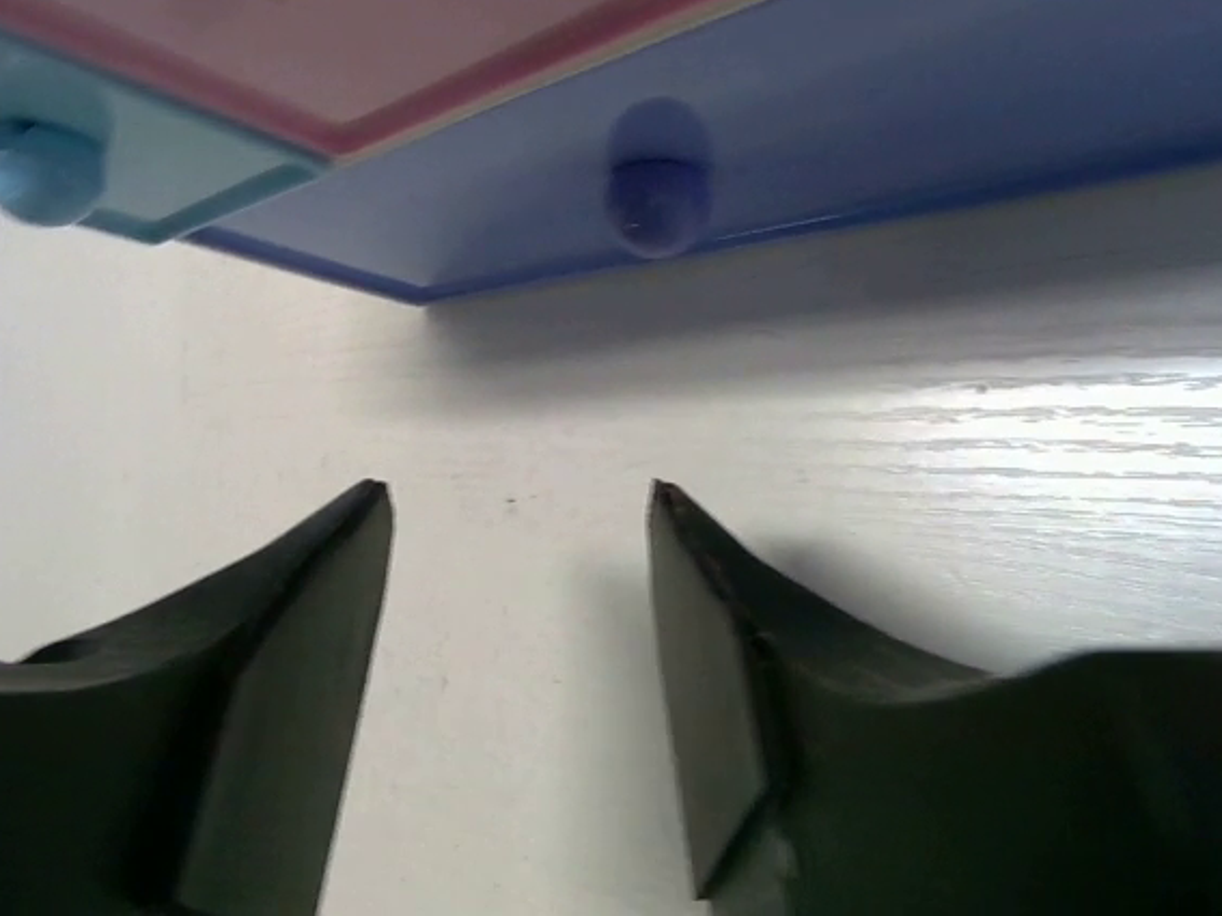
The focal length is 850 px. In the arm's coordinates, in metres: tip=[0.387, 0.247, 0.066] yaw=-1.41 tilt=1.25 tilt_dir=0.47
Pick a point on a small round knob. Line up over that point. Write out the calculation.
Small round knob: pixel (39, 171)
Where the gripper would land: (678, 528)
Offset right in the image: about -0.040 m
Offset up in the image: about 0.050 m
Image right, in the arm's axes = (cos(yaw), sin(yaw)) = (cos(-1.41), sin(-1.41)) = (0.160, -0.987)
Image up, in the arm's axes = (-sin(yaw), cos(yaw)) = (0.987, 0.160)
Move = offset right * image right + offset up * image up = -0.040 * (0.160, -0.987) + 0.050 * (0.987, 0.160) = (0.043, 0.047) m
Target = tip + move = (0.387, 0.247) + (0.043, 0.047) = (0.430, 0.294) m
Distance to move = sqrt(0.043^2 + 0.047^2) = 0.064 m
Lined up already (within 0.02 m)? 0.064 >= 0.02, so no
